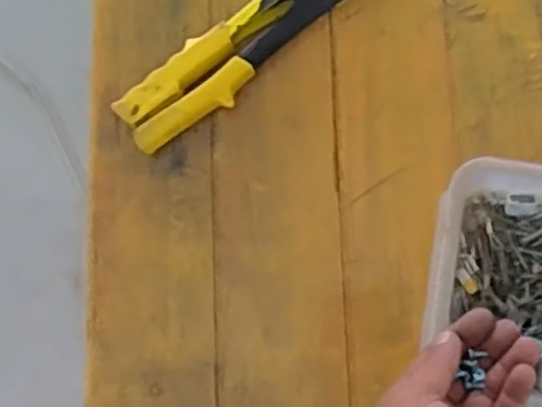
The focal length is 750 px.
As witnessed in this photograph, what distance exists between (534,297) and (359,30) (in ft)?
0.809

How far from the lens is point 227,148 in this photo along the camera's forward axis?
1.935 feet

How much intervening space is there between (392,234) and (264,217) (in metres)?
0.098

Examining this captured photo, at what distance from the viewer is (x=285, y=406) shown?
21.87 inches

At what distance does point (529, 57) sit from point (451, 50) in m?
0.065

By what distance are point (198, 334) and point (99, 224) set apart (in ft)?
0.375

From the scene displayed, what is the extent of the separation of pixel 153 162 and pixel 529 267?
0.297 meters

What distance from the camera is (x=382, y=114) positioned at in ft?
1.914

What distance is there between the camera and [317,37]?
0.595 metres

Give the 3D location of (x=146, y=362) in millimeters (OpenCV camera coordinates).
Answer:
(-91, 117, 570)

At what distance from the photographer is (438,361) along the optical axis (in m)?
0.437

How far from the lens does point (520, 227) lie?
546 mm

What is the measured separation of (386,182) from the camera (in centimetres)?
57.7

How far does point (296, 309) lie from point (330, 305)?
0.026 meters

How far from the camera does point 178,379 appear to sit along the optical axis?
22.30 inches

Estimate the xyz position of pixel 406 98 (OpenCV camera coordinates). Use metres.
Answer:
(0.106, -0.082, 0.584)

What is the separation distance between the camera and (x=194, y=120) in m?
0.579

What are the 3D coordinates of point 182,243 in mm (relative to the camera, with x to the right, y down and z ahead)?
(-67, 30, 585)
